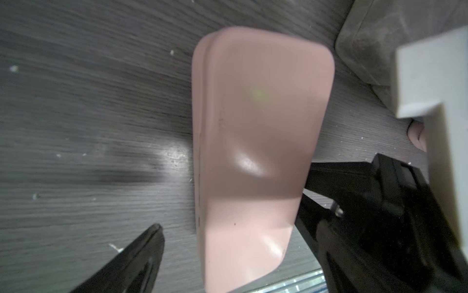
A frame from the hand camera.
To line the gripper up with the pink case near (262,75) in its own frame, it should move 1.0 cm right and 8.0 cm up.
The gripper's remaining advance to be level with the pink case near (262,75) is 1 centimeter.
